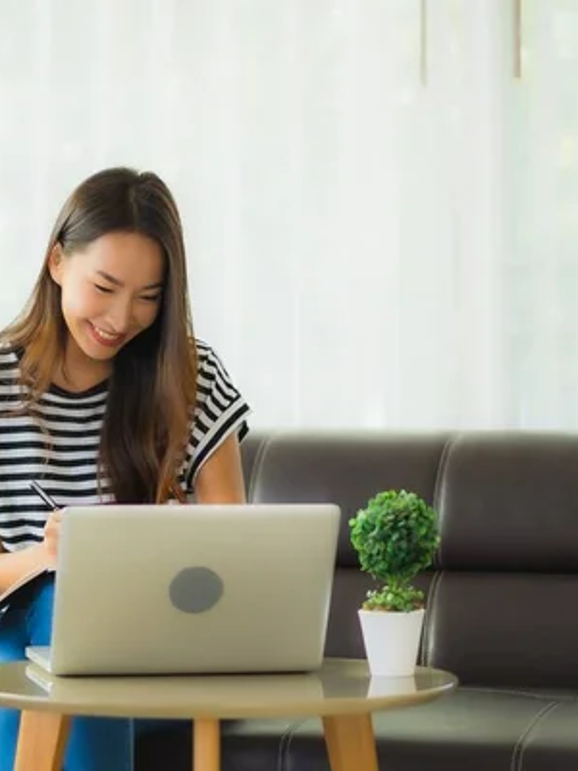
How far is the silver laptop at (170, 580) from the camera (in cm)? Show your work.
Edge pixels: (54, 588), (332, 588)
True span ≈ 30.4 cm
Apparent span = 332 - 54 = 278 px
Focal length ≈ 1850 px
Depth = focal length · true span / apparent span = 1850 · 30.4 / 278 = 202.3 cm
